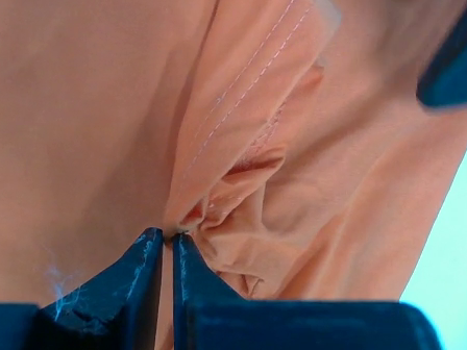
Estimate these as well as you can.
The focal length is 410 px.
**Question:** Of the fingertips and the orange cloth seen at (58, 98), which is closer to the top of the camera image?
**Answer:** The orange cloth seen at (58, 98).

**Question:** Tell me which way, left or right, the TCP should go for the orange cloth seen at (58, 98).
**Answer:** Left.

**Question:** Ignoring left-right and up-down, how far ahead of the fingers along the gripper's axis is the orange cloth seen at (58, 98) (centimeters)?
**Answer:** Approximately 4.0 cm.

